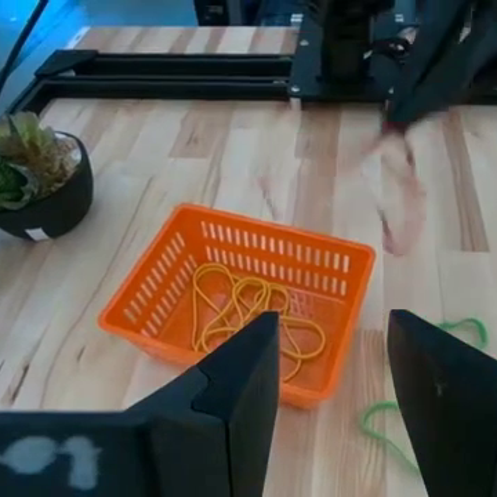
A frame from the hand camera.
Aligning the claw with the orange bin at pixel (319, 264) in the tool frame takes 0.6 cm right and 6.5 cm down.
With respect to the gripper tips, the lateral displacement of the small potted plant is 22.9 cm left.
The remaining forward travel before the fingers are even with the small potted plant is 23.9 cm.
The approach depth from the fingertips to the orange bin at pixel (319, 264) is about 20.9 cm.
